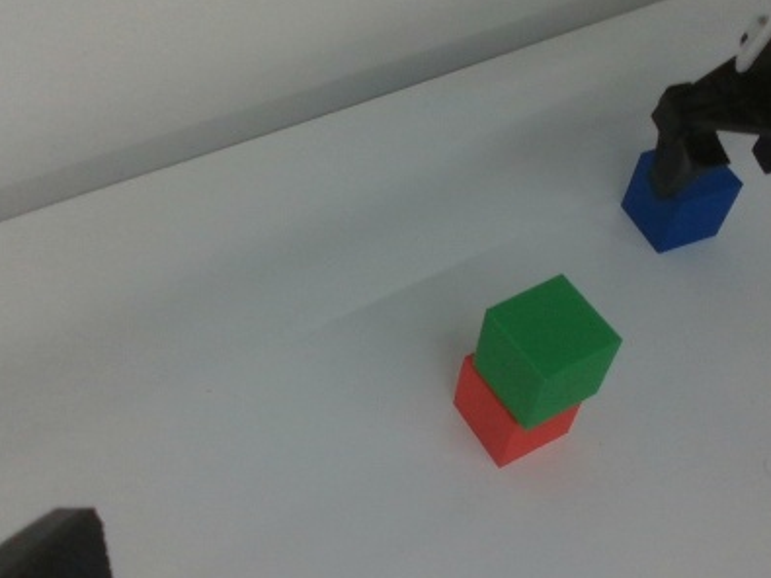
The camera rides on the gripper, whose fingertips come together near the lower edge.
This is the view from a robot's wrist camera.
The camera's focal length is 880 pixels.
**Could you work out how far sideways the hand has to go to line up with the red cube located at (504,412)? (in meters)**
right by 0.042 meters

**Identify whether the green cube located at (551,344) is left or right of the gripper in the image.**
right

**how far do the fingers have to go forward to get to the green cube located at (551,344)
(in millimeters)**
~298 millimeters

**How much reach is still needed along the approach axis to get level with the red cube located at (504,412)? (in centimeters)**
~31.7 centimeters

